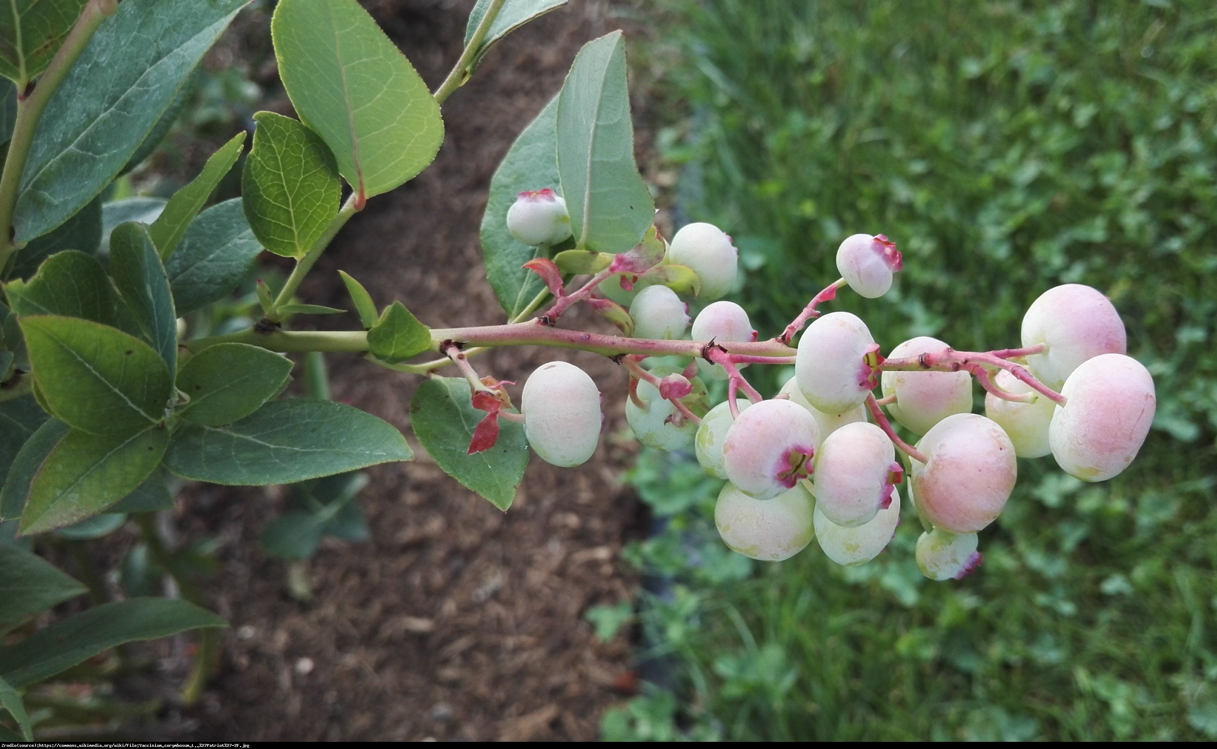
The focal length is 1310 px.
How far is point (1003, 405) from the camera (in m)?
0.140
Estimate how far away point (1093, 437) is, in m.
0.128
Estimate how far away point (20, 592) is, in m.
0.166
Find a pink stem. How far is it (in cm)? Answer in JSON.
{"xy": [965, 361], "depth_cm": 13.2}
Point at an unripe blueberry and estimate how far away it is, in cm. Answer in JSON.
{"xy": [1103, 417], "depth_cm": 12.7}
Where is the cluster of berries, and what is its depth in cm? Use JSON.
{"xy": [843, 415], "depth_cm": 13.8}
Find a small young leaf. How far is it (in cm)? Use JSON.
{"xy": [286, 444], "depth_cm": 14.1}
